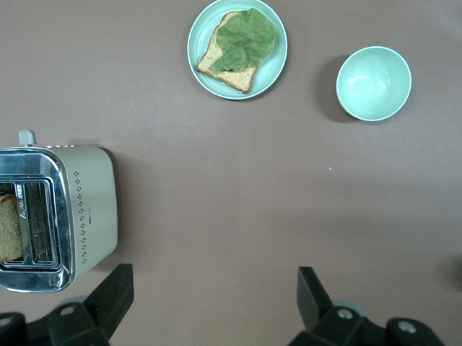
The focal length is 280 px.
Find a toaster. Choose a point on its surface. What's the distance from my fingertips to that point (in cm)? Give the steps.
Where the fingertips would meet: pixel (215, 281), depth ≈ 16.4 cm
Toaster: pixel (63, 184), depth ≈ 45.1 cm
Forward = object depth - fingertip depth = 45.1 - 16.4 = 28.7 cm
Right of the fingertips ≈ -26.6 cm
Down from the fingertips ≈ -4.9 cm
Distance = sqrt(forward^2 + right^2 + down^2) = sqrt(28.7^2 + (-26.6)^2 + (-4.9)^2) = 39.4 cm
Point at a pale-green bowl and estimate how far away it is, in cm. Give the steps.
Location: (374, 81)
Edge pixels: (336, 83), (411, 83)
Size in the image = 411 - 336 = 75 px
Real size ≈ 13.3 cm
Distance = focal length * real size / size in the image = 280 * 13.3 / 75 = 49.7 cm
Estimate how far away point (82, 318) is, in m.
0.103
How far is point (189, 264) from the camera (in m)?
0.632
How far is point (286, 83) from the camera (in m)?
0.574
